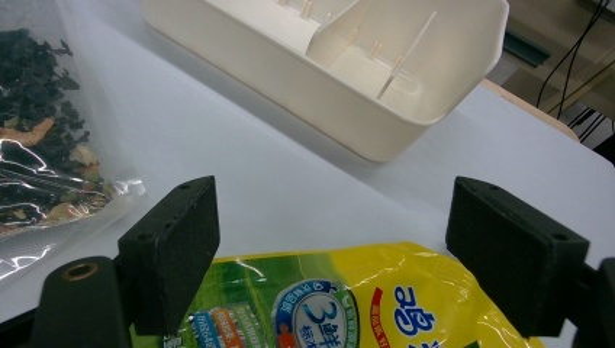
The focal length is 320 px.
Q: what depth is the yellow-green pouch near 348,305 at
Use inches. Answer in JSON.
A: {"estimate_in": 5.3}
Q: Give me the range from the camera to the point at 578,180. Use inches. Answer in JSON.
A: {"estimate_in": 11.4}
Q: Determine whether the point at 221,263 is located at a distance greater than 9 inches from the camera. Answer in JSON.
A: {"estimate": false}
Q: how much deeper in the frame is the point at 385,106 than the point at 61,184
Use inches. Answer in JSON.
A: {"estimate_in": 1.5}
Q: How far is it from the point at 578,180 over to the yellow-green pouch near 348,305 in inches? Answer in JSON.
A: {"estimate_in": 11.2}
